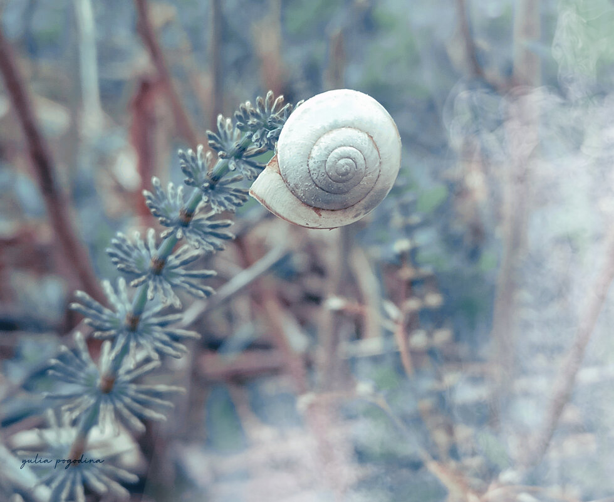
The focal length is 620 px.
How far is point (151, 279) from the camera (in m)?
0.073
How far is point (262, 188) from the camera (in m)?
0.068
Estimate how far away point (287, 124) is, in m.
0.067
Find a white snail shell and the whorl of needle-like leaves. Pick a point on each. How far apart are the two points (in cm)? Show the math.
White snail shell: pixel (331, 162), depth: about 6.6 cm
Whorl of needle-like leaves: pixel (106, 391), depth: about 8.1 cm
Difference in the image plane: about 4.0 cm
Depth difference = 8.1 - 6.6 = 1.5 cm
Distance = sqrt(difference in the image plane^2 + depth difference^2) = sqrt(4.0^2 + 1.5^2) = 4.3 cm
